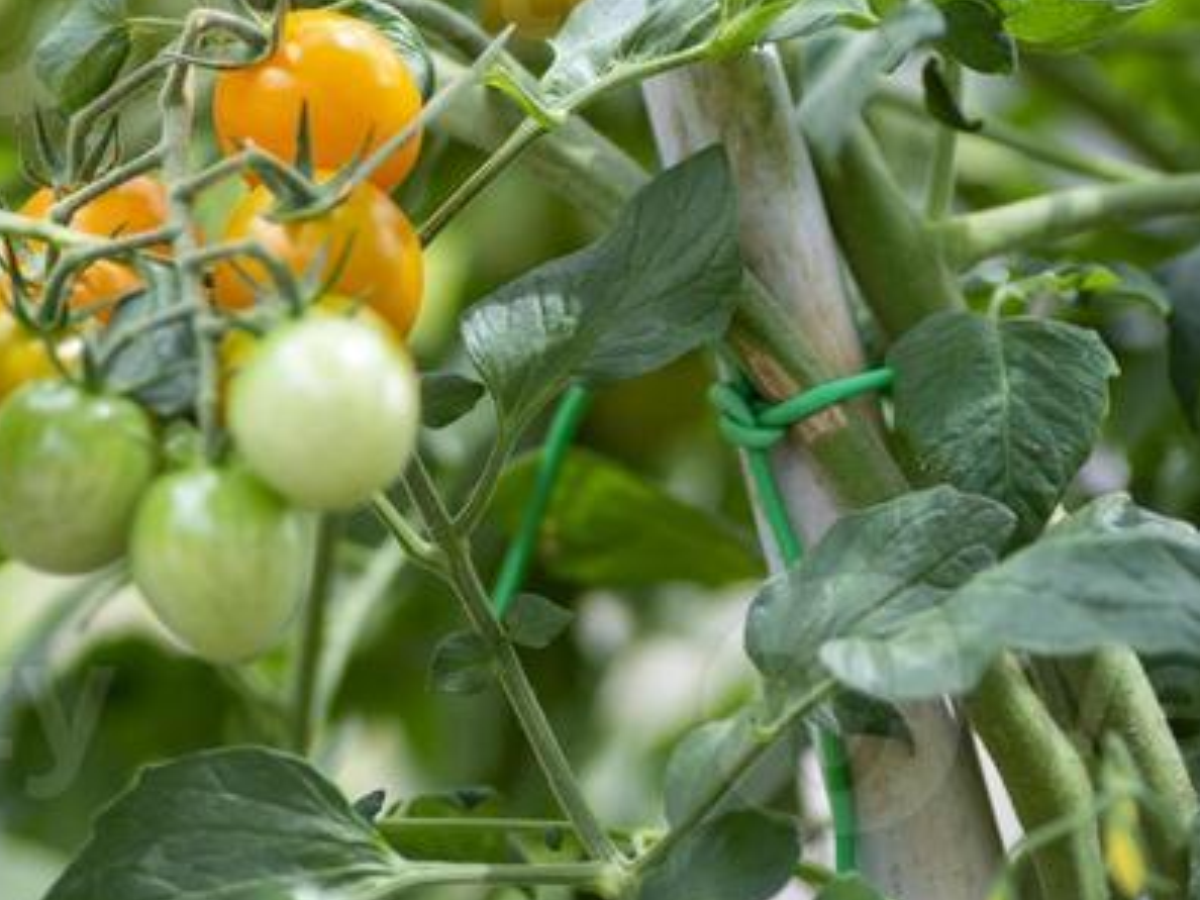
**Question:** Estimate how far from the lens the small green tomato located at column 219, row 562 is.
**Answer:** Somewhere near 54.8 cm.

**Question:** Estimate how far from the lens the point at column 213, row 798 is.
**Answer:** Somewhere near 64.0 cm.

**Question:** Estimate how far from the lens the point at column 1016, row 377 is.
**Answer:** Somewhere near 66.7 cm.

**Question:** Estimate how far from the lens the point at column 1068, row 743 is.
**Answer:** Somewhere near 68.3 cm.

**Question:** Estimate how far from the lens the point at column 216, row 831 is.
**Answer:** Somewhere near 63.8 cm.

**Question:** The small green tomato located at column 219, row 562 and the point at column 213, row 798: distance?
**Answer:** Close to 9.7 cm.

